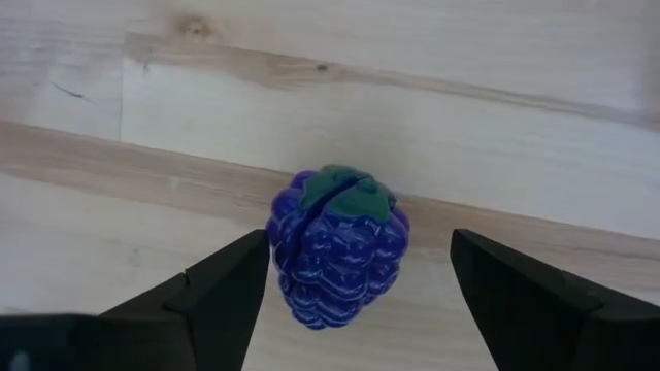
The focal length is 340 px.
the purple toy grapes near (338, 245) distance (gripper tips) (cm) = 0.9
